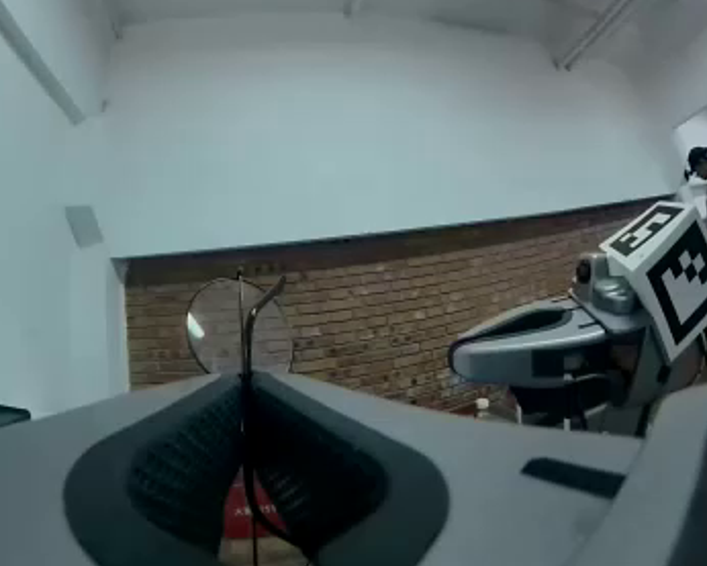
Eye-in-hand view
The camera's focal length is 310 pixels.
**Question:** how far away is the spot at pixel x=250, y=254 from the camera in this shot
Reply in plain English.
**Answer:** The depth is 1.73 m.

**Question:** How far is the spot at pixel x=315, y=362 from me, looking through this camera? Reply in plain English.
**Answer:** About 1.81 m.

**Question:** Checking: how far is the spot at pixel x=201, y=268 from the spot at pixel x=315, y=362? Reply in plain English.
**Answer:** Around 0.86 m, point to point.

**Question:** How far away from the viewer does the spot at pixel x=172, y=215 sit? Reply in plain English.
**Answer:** Close to 1.45 m.

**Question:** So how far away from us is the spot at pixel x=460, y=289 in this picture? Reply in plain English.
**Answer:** 2.21 m from the camera.

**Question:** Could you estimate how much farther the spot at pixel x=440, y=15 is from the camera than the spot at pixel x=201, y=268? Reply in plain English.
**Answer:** Roughly 0.64 m.

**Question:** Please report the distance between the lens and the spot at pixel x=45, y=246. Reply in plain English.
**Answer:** Close to 0.91 m.

